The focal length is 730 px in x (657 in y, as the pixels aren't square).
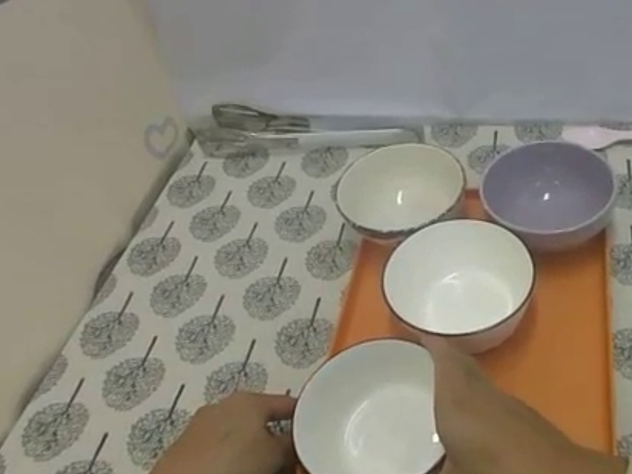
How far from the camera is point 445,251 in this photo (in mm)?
588

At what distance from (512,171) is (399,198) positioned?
0.104 metres

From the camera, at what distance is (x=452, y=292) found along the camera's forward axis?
1.948ft

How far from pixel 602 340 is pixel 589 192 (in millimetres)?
133

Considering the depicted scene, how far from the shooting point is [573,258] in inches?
23.30

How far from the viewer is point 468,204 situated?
628 millimetres

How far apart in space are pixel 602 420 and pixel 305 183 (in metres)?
0.378

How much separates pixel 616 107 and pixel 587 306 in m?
0.244

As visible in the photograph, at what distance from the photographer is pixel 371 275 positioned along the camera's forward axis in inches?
24.59

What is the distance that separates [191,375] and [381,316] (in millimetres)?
160

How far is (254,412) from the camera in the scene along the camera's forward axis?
20.01 inches

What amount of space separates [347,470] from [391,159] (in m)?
0.286

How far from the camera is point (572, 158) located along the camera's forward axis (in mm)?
589

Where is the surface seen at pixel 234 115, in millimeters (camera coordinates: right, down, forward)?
(-88, -148, 827)

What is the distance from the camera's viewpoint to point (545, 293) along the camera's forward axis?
582mm

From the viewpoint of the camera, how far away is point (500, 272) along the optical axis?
23.07 inches

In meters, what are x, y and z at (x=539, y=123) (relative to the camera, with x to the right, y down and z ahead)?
(0.225, -0.124, 0.713)

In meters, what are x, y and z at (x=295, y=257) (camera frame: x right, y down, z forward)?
(-0.016, 0.020, 0.691)
